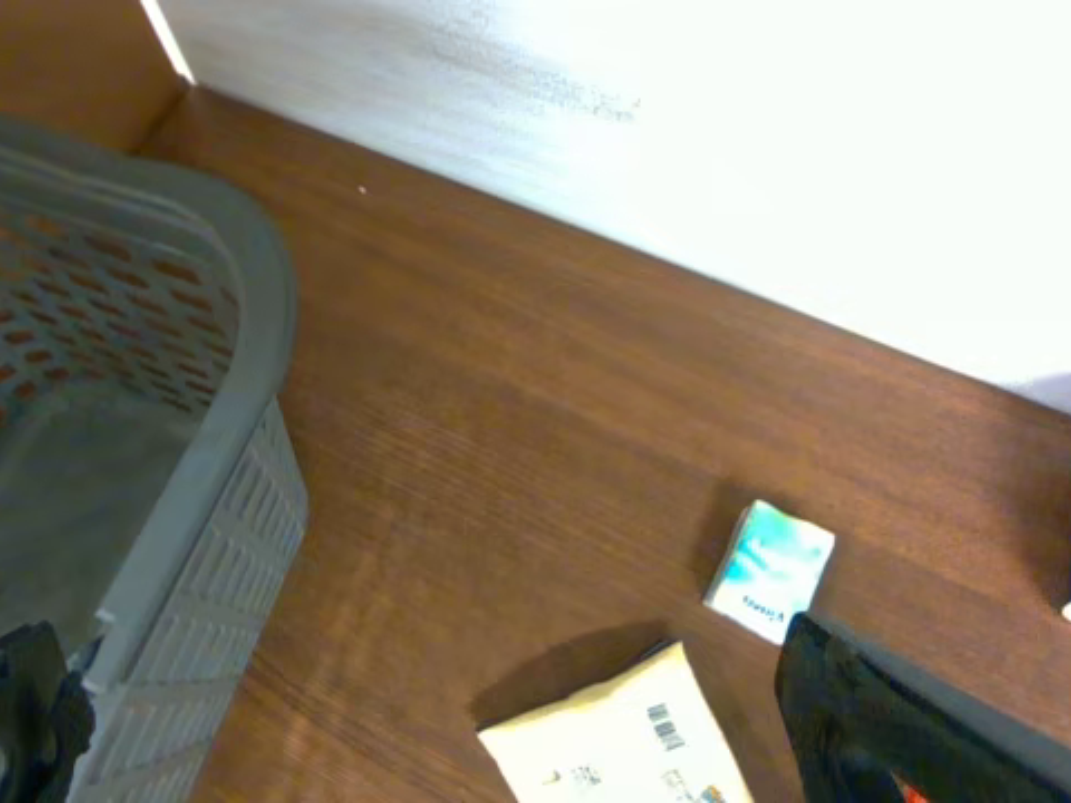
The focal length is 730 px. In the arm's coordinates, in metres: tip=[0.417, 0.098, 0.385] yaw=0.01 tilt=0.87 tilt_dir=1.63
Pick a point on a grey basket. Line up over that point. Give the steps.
Grey basket: at (7, 302)
Spot straight below the gripper: (463, 704)
Error right in the image ≈ -0.275 m
Error up in the image ≈ 0.224 m
Image right, in the arm's axes = (cos(yaw), sin(yaw)) = (cos(0.01), sin(0.01)) = (1.000, 0.010)
Image up, in the arm's axes = (-sin(yaw), cos(yaw)) = (-0.010, 1.000)
Move = error right × image right + error up × image up = -0.275 × (1.000, 0.010) + 0.224 × (-0.010, 1.000) = (-0.277, 0.221) m
Goal = tip + move = (0.417, 0.098) + (-0.277, 0.221) = (0.140, 0.319) m
Length of the move = √((-0.277)² + 0.221²) = 0.354 m
Lined up before the move (within 0.02 m)? 0.354 ≥ 0.02, so no
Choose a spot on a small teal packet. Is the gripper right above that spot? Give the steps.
Small teal packet: at (770, 572)
Spot straight below the gripper: (463, 704)
Error right in the image ≈ 0.194 m
Error up in the image ≈ 0.077 m
Image right, in the arm's axes = (cos(yaw), sin(yaw)) = (cos(0.01), sin(0.01)) = (1.000, 0.010)
Image up, in the arm's axes = (-sin(yaw), cos(yaw)) = (-0.010, 1.000)
Move = error right × image right + error up × image up = 0.194 × (1.000, 0.010) + 0.077 × (-0.010, 1.000) = (0.193, 0.079) m
Goal = tip + move = (0.417, 0.098) + (0.193, 0.079) = (0.610, 0.177) m
Length of the move = √(0.193² + 0.079²) = 0.209 m
Lined up (within 0.02 m)? 0.209 ≥ 0.02, so no
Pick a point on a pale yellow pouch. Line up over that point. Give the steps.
Pale yellow pouch: at (621, 746)
Spot straight below the gripper: (463, 704)
Error right in the image ≈ 0.092 m
Error up in the image ≈ -0.023 m
Image right, in the arm's axes = (cos(yaw), sin(yaw)) = (cos(0.01), sin(0.01)) = (1.000, 0.010)
Image up, in the arm's axes = (-sin(yaw), cos(yaw)) = (-0.010, 1.000)
Move = error right × image right + error up × image up = 0.092 × (1.000, 0.010) + (-0.023) × (-0.010, 1.000) = (0.092, -0.022) m
Goal = tip + move = (0.417, 0.098) + (0.092, -0.022) = (0.509, 0.076) m
Length of the move = √(0.092² + (-0.022)²) = 0.095 m
Lined up before the move (within 0.02 m)? 0.095 ≥ 0.02, so no
